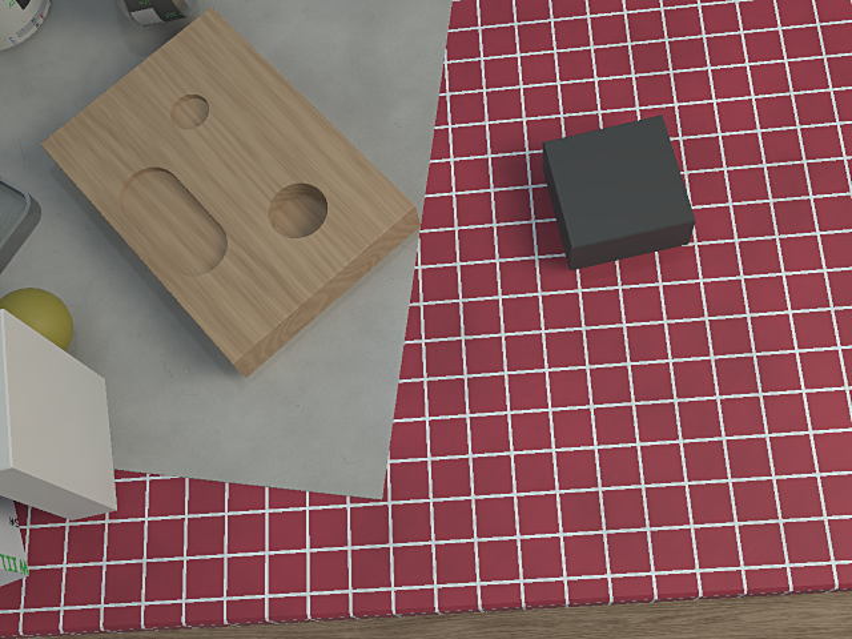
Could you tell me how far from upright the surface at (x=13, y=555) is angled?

0°

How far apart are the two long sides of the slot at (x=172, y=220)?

34 millimeters

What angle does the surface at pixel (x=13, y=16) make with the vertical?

0°

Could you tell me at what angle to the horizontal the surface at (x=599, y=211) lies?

0°

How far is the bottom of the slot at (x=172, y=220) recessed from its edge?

4 millimeters

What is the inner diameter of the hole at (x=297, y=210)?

32 millimeters

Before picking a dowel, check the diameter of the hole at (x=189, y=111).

22 millimeters

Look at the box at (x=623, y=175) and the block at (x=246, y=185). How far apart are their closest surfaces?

72 millimeters

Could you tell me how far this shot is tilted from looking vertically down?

20°

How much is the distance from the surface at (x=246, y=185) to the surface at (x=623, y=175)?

198 millimeters

